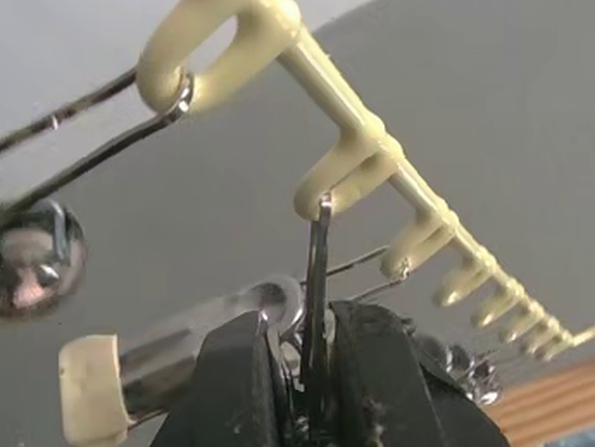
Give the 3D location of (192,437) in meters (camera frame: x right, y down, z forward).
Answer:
(-0.012, 0.024, 0.073)

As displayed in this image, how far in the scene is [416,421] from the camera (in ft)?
0.229

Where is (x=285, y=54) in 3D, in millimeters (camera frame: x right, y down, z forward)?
(-2, -30, 125)

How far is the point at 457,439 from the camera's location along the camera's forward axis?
7.2cm

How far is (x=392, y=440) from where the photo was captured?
0.221 feet

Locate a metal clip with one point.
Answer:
[316, 270]

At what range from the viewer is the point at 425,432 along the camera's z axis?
0.068m

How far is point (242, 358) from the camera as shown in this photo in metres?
0.085

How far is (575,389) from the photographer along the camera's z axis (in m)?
0.468

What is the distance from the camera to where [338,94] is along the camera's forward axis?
5.22 inches

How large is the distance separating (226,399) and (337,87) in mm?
74

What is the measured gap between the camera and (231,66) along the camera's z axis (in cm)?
12.3
